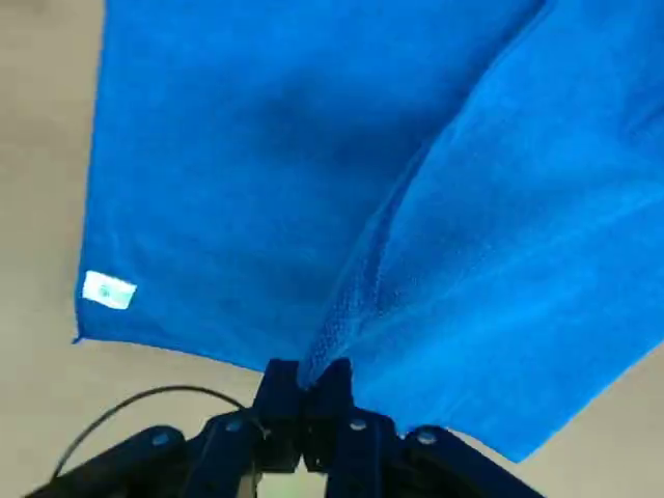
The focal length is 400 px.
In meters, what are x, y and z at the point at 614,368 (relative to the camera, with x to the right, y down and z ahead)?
(0.222, 0.092, 0.315)

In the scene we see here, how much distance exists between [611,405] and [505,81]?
283mm

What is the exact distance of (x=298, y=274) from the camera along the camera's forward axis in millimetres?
289

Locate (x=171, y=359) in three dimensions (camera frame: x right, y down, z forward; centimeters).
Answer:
(-14.0, 9.1, 34.2)

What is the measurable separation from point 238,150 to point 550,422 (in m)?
0.337

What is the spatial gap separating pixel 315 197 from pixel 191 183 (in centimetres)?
8.2

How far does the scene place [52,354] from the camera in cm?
34.9

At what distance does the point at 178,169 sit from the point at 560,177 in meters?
0.241

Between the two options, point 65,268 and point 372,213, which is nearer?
point 372,213

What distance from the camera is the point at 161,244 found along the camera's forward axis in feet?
0.934

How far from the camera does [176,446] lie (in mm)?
95

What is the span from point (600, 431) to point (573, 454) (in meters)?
0.037

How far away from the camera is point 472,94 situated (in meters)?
0.227

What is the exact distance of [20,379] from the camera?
36.7cm

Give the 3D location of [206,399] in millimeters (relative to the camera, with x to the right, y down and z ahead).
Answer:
(-117, 134, 364)

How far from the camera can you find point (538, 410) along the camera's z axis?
337 mm

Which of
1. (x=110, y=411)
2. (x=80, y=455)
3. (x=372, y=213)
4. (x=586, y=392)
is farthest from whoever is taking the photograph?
(x=80, y=455)

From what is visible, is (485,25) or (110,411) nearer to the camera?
(485,25)

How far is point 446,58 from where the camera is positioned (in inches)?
8.60

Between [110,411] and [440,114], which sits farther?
[110,411]

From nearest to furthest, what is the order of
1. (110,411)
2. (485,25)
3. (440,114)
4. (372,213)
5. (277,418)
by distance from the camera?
(277,418)
(485,25)
(440,114)
(372,213)
(110,411)

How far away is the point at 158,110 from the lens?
242 mm

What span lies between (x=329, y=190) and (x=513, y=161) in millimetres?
115
